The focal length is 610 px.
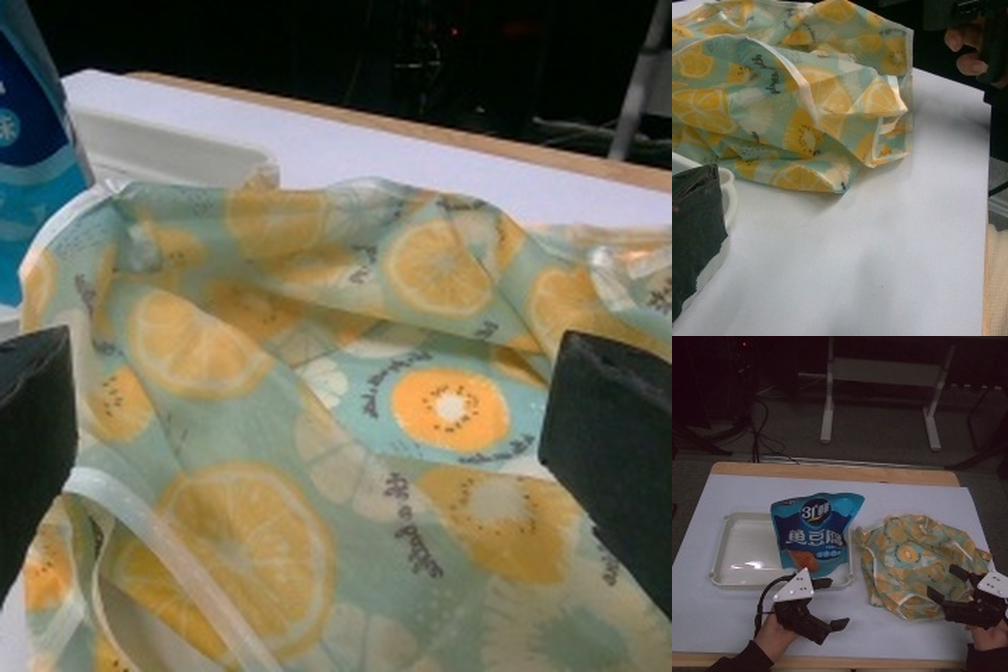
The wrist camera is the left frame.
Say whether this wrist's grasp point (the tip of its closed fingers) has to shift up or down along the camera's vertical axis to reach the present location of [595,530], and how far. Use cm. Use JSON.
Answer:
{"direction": "down", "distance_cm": 2.2}

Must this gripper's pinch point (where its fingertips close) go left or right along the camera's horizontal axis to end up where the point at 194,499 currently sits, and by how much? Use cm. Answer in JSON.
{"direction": "left", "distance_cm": 2.8}

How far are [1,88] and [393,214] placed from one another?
17.7cm

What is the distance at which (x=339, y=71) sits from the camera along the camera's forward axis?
1.669 metres

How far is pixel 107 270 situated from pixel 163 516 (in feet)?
0.270

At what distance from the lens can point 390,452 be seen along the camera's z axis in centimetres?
23.9

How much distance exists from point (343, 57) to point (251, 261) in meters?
1.589

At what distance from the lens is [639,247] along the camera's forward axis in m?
0.255

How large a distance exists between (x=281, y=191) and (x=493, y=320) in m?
0.106

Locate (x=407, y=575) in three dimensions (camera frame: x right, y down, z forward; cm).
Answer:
(1.6, 5.7, 14.9)

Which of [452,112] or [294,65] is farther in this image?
[452,112]

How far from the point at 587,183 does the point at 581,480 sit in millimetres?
374

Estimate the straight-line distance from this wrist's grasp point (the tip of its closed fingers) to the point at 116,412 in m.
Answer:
0.061

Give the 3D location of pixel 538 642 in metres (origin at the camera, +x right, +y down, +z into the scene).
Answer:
(0.046, 0.070, 0.147)

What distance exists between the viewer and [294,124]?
1.724ft

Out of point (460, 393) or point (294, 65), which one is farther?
point (294, 65)

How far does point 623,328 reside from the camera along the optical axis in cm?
23.6

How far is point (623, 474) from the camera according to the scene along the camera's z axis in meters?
0.087

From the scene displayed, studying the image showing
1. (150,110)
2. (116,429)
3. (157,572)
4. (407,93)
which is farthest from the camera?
(407,93)

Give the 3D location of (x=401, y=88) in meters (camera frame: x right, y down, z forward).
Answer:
(0.196, -0.763, 1.916)

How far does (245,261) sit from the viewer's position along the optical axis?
0.246 meters

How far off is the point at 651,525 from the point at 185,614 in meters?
0.134

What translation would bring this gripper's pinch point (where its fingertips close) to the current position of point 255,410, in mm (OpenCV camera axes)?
(-15, 14, 54)

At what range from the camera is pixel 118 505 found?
5.23 inches

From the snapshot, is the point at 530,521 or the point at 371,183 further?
the point at 371,183

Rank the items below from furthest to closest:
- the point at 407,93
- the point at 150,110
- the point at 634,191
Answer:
the point at 407,93, the point at 150,110, the point at 634,191

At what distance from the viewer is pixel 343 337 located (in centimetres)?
28.6
